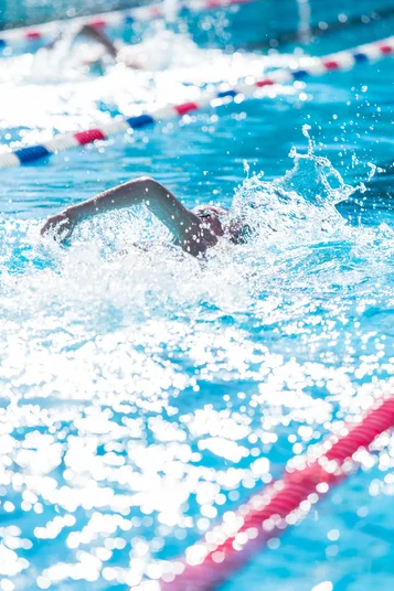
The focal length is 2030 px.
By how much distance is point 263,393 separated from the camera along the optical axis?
552cm

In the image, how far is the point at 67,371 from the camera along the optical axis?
5.80 metres

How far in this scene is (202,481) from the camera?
4760 mm

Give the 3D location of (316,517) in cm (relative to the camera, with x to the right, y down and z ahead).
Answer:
(26, 49, 447)

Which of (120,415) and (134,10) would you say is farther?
(134,10)

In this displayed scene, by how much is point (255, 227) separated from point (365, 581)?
3348mm

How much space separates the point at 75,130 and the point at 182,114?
2.61 feet

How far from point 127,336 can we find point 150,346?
14cm

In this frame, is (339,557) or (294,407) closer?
(339,557)

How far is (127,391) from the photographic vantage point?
556 cm

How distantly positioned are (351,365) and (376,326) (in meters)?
0.52

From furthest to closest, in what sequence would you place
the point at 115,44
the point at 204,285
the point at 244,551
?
the point at 115,44
the point at 204,285
the point at 244,551

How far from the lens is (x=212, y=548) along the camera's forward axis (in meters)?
4.23

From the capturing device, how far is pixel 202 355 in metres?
5.95

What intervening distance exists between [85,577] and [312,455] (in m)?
0.96

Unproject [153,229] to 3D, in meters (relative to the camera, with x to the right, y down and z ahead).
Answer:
(-0.16, -0.24, 7.49)

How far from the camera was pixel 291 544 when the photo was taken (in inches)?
170

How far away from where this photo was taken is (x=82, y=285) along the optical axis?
22.0ft

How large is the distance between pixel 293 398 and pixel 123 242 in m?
2.21

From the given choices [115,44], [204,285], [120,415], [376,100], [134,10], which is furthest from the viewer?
[134,10]

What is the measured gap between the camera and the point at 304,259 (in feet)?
24.2

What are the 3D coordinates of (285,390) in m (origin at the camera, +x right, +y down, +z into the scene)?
(0.24, 0.26, 5.54)

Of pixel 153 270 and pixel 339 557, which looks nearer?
pixel 339 557
